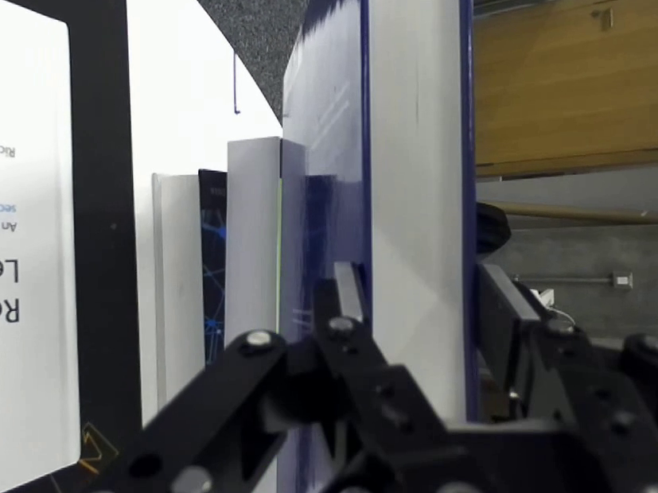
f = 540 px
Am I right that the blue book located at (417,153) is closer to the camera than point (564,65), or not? Yes
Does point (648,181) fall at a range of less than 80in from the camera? No
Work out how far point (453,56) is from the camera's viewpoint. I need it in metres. 0.173m
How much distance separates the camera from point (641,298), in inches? 113.6in
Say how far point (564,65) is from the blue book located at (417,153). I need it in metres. 3.770m
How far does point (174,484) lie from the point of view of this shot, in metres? 0.081m
